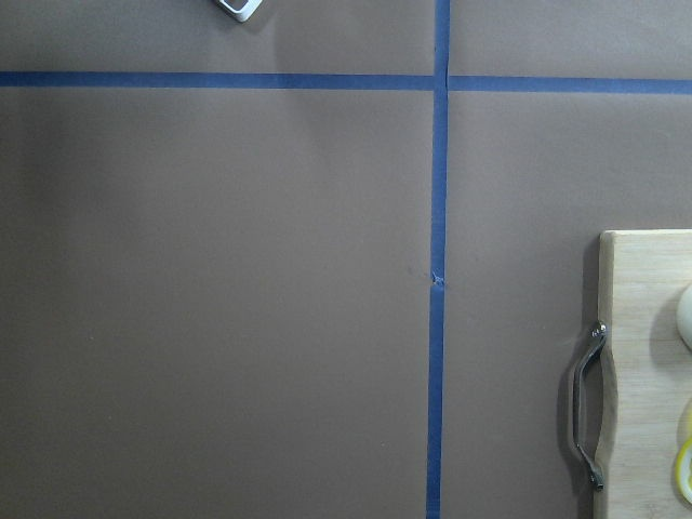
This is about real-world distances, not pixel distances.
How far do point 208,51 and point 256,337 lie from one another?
0.635 feet

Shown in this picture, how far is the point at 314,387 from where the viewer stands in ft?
1.139

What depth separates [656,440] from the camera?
338 millimetres

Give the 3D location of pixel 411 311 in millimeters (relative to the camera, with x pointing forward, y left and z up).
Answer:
(346, -45, -34)

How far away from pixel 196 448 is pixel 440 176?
25.1cm

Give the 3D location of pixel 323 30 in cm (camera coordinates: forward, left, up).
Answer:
(33.2, 1.5, 15.3)

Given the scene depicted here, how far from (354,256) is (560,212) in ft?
0.473

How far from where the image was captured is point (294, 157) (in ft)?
1.106

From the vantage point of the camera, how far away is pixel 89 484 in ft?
1.140

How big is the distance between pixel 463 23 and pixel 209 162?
193 millimetres

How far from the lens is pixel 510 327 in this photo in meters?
0.348

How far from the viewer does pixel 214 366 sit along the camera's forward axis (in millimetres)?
345

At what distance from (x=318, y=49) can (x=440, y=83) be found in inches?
3.32

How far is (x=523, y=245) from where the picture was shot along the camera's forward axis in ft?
1.130

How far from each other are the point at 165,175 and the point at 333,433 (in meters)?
0.209

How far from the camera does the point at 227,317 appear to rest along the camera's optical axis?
0.343 metres

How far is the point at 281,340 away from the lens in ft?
1.131

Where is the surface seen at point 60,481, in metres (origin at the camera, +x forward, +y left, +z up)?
(0.347, 0.198, -0.152)
